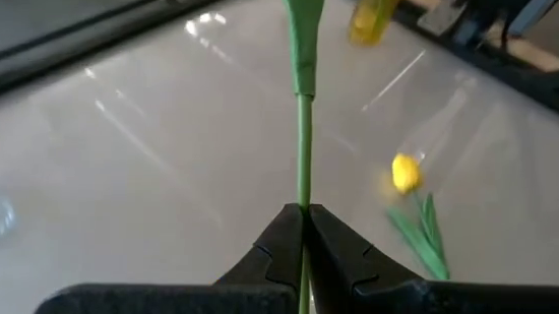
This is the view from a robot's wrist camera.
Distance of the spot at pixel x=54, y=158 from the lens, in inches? about 14.1in
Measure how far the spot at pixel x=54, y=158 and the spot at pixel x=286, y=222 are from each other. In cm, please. about 36.9cm
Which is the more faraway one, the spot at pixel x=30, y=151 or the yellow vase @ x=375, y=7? the yellow vase @ x=375, y=7
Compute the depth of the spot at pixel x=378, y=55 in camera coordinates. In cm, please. about 56.9cm
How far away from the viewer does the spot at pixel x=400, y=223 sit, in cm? about 38.2cm
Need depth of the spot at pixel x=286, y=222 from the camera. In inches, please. about 3.5in
